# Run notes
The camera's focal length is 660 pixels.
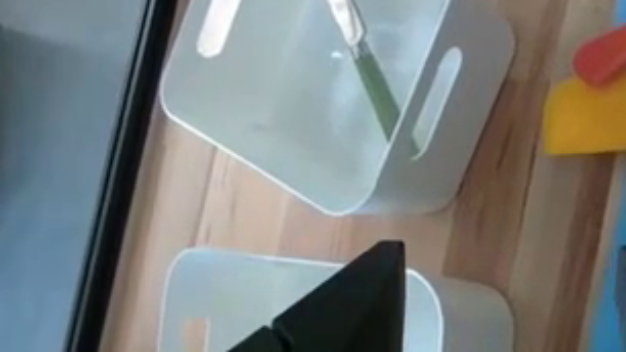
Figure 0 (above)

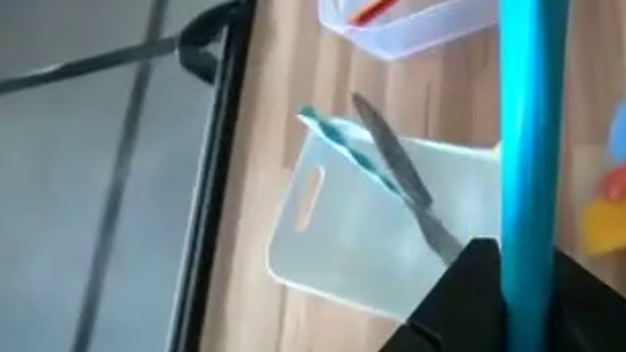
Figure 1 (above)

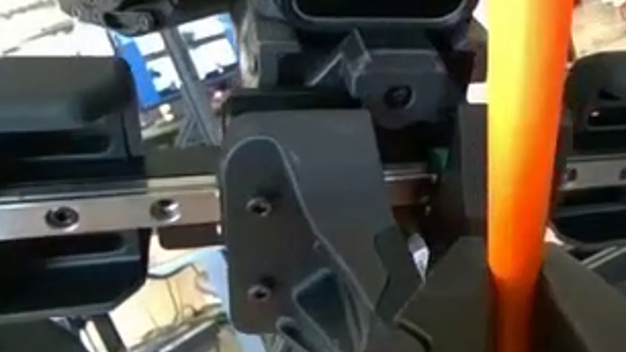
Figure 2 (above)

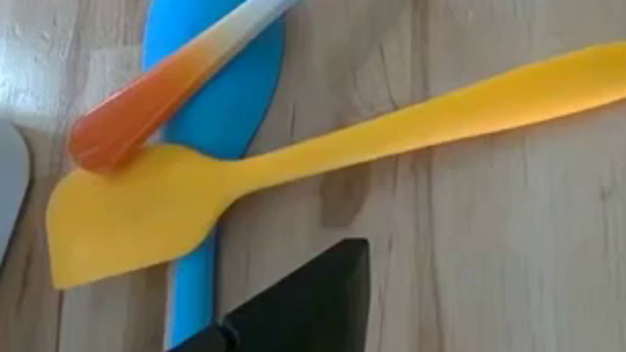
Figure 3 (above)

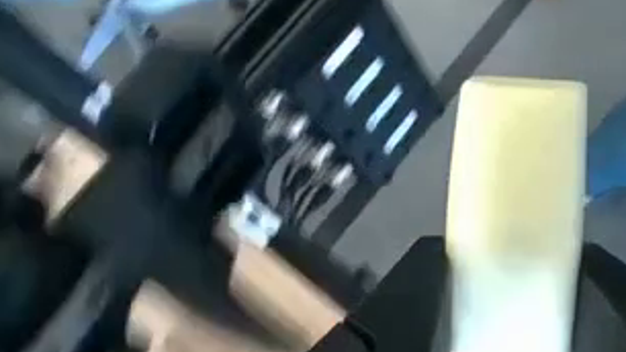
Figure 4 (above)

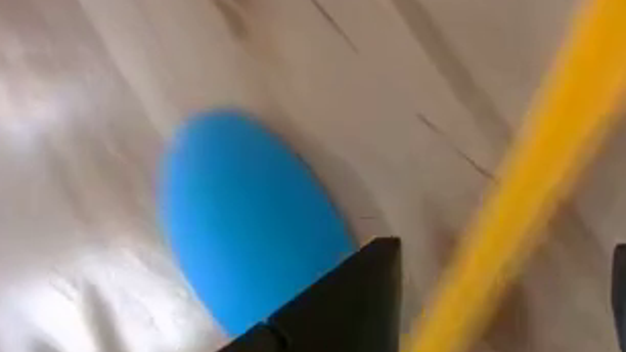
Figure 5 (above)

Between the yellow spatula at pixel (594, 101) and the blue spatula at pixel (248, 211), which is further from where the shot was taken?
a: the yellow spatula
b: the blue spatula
b: the blue spatula
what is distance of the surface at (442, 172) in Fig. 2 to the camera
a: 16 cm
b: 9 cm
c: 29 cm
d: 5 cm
a: 16 cm
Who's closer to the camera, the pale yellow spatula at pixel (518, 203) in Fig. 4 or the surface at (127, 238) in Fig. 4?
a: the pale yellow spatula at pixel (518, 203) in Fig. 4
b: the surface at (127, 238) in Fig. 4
a: the pale yellow spatula at pixel (518, 203) in Fig. 4
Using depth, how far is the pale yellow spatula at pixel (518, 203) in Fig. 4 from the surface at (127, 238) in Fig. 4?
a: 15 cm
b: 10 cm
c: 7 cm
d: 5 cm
a: 15 cm
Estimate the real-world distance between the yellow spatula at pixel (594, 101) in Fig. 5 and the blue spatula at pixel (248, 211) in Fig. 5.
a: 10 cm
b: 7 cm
a: 10 cm
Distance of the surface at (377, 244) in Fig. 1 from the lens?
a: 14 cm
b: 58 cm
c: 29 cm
b: 58 cm
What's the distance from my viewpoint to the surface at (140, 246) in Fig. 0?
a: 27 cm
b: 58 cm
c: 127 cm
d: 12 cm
b: 58 cm
